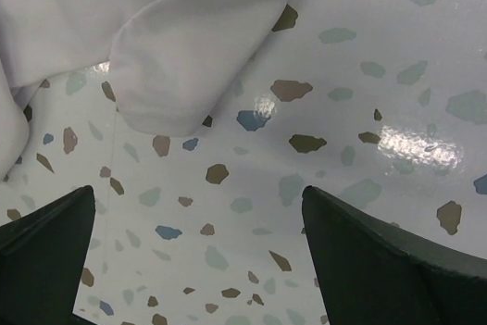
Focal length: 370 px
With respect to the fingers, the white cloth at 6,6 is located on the left.
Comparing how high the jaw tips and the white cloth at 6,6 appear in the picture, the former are lower.
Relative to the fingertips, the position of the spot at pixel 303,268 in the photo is lower.
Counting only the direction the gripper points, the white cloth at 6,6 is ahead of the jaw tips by 110 millimetres.
